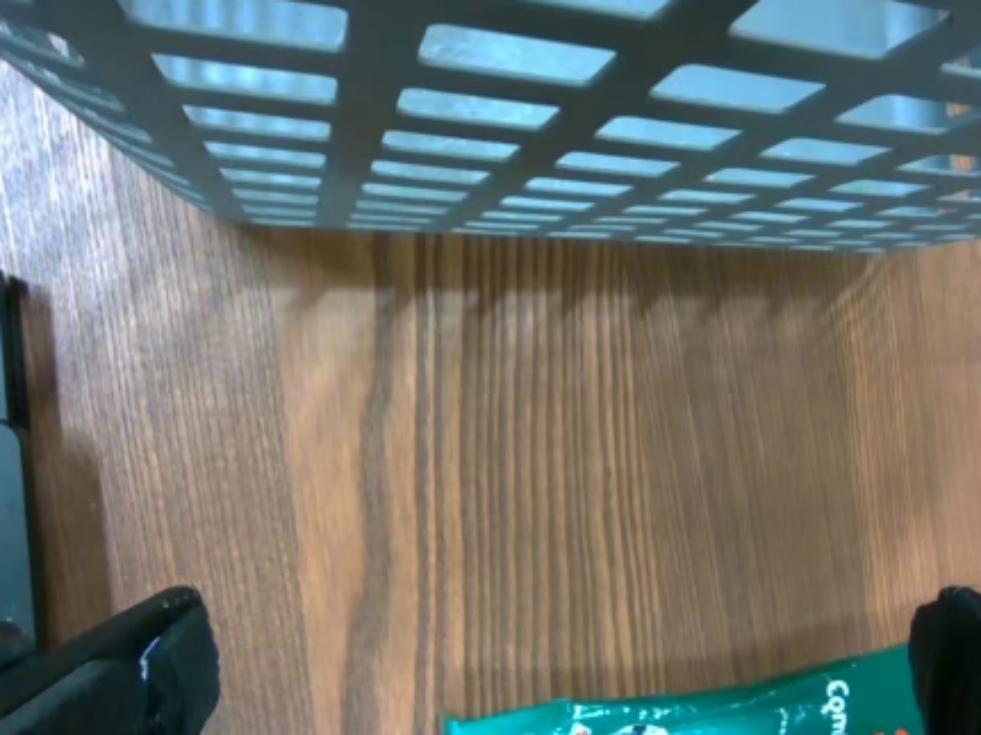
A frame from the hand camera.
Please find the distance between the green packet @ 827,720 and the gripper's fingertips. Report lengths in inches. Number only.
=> 12.1
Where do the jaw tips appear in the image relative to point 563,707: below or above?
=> above
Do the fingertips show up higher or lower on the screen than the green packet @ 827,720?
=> higher
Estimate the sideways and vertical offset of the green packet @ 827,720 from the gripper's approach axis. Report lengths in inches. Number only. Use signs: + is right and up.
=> 4.7, -9.0
